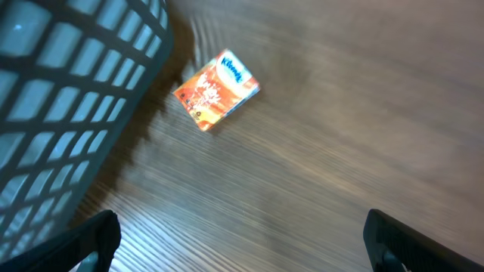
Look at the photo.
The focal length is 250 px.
(1) How much further along its pointing direction must the tool tip go to reach the level of the small orange box located at (222,85)?
Solution: about 17.2 cm
(2) In the wrist camera, up or down from the end effector centerline, how far is the small orange box located at (222,85)?
Solution: up by 1.0 cm
(3) Tell me whether the small orange box located at (222,85) is left or right of the end effector.
Solution: left
